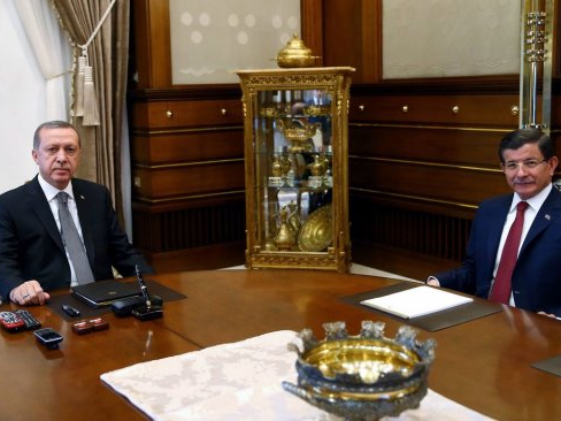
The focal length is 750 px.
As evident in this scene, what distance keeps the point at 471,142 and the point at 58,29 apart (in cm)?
264

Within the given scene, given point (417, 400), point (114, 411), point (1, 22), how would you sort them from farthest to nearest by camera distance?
point (1, 22) → point (114, 411) → point (417, 400)

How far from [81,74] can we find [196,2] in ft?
2.94

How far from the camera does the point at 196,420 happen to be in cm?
132

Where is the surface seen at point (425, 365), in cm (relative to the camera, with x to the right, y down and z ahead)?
(21, 22, 108)

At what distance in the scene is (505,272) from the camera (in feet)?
7.75

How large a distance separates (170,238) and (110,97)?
1.02m

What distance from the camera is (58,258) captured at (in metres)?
2.56

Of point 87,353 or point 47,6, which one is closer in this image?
point 87,353

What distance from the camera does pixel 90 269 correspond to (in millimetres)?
2612

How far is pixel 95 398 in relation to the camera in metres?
1.43

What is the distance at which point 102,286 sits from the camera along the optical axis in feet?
7.20

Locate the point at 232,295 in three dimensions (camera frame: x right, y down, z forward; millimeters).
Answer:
(-136, 240, 2125)

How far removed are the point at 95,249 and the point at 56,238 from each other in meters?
0.15

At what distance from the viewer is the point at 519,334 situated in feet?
5.69

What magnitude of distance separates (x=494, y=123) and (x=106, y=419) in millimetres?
3363

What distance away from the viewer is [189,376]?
1521 millimetres

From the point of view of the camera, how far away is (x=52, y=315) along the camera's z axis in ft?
6.50

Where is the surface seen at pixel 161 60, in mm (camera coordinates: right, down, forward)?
(-771, -972, 4826)

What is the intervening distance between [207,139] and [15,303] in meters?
3.05

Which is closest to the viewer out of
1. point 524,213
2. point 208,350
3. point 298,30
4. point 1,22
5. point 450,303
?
point 208,350

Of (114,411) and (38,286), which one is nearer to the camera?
(114,411)

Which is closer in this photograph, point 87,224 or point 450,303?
point 450,303
